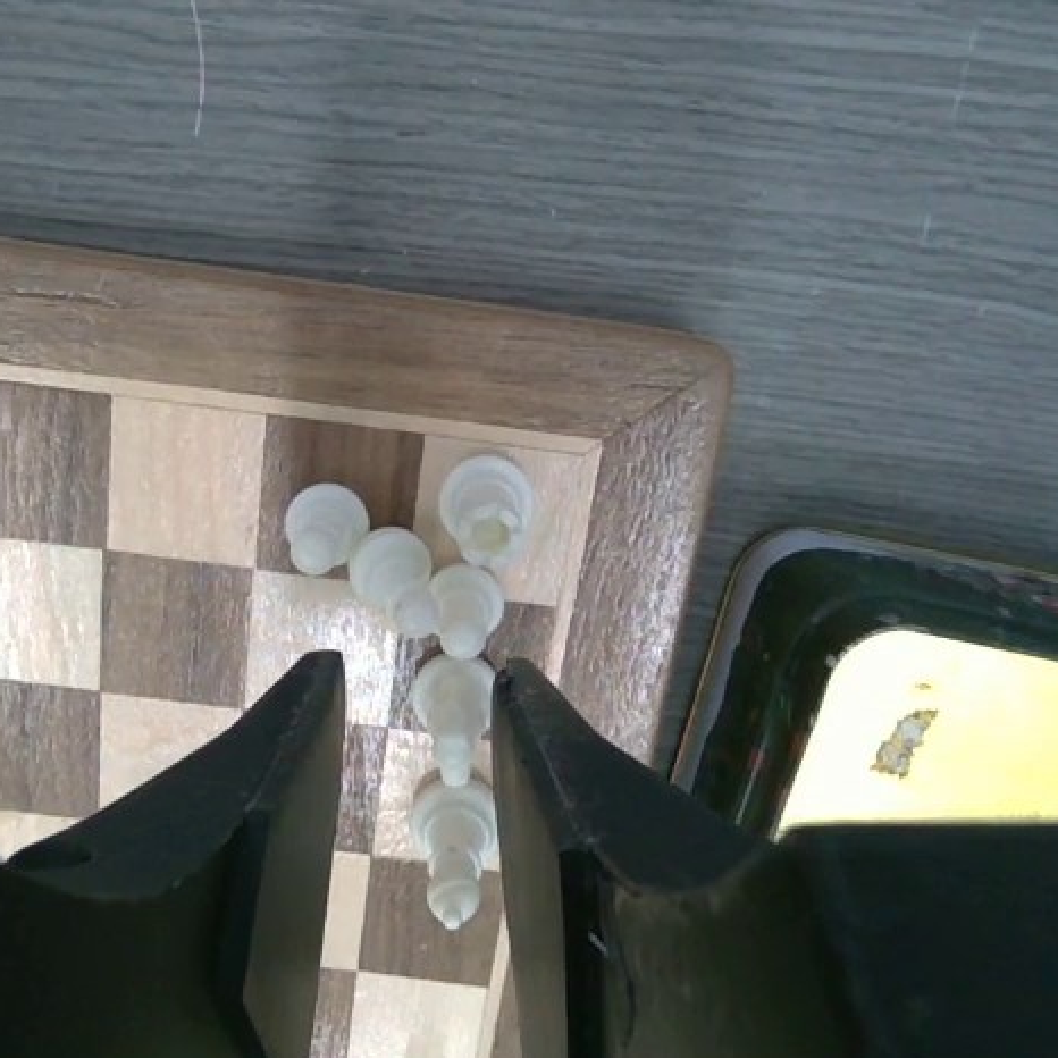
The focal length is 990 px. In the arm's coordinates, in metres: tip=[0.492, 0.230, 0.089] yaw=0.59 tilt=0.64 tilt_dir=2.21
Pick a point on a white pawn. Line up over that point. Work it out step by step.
White pawn: pixel (325, 521)
Where the gripper would land: (421, 607)
Offset right in the picture: about -0.018 m
Offset up in the picture: about 0.016 m
Picture right, in the arm's axes = (cos(yaw), sin(yaw)) = (cos(0.59), sin(0.59)) = (0.831, 0.556)
Picture up, in the arm's axes = (-sin(yaw), cos(yaw)) = (-0.556, 0.831)
Move = offset right * picture right + offset up * picture up = -0.018 * (0.831, 0.556) + 0.016 * (-0.556, 0.831) = (-0.024, 0.003) m
Goal = tip + move = (0.492, 0.230) + (-0.024, 0.003) = (0.468, 0.233) m
Distance to move = sqrt((-0.024)^2 + 0.003^2) = 0.024 m
Lined up already (within 0.02 m)? 0.024 >= 0.02, so no
